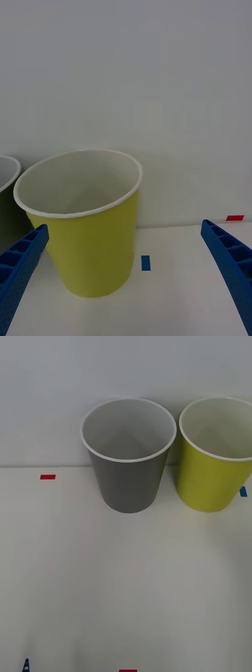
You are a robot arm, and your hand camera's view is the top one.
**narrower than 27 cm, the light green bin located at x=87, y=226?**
Yes

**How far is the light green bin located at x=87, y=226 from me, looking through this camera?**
Close to 10.8 in.

